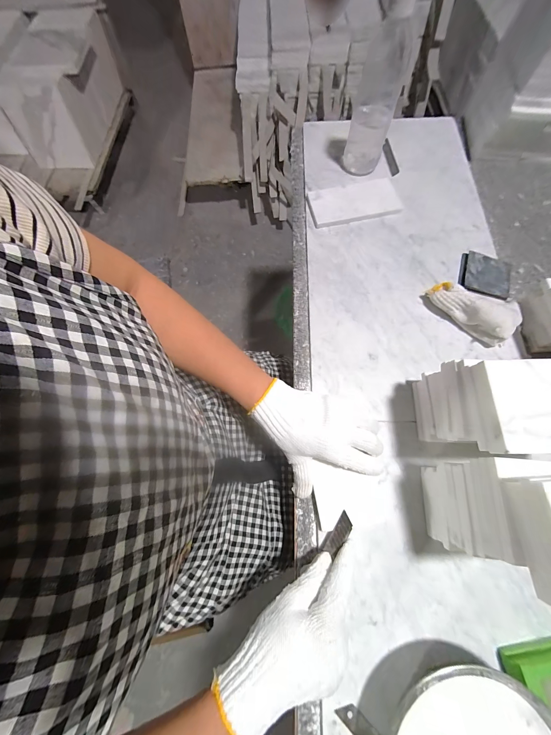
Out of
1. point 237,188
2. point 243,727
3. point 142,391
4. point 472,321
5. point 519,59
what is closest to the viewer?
point 142,391

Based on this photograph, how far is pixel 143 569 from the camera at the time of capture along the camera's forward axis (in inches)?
5.20

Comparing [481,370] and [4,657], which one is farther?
[481,370]

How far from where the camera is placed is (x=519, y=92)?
435 millimetres

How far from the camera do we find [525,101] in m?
0.45

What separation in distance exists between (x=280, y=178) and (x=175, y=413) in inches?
56.23

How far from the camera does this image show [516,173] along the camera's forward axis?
0.52 m

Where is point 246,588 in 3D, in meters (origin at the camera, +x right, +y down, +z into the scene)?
(-0.039, 0.298, 0.361)

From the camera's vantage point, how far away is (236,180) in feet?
4.66

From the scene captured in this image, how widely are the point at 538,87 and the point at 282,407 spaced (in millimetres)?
661

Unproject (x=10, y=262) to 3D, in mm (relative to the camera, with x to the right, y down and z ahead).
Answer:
(-138, -55, 139)

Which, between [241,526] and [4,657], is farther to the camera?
[241,526]

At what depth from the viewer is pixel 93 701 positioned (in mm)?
107

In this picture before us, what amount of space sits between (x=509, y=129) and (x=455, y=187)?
133mm

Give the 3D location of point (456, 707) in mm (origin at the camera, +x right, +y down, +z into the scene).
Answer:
(161, 302, 237)

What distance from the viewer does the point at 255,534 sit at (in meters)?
0.37

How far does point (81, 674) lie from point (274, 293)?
1.30 meters

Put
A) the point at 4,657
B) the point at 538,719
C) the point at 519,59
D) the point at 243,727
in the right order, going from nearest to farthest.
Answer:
the point at 4,657 < the point at 243,727 < the point at 538,719 < the point at 519,59

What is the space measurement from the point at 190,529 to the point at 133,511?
0.243 ft

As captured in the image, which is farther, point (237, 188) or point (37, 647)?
point (237, 188)

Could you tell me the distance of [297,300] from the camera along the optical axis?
43.5 centimetres

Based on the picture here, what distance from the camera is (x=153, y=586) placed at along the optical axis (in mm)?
138

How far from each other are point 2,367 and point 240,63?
5.882 ft
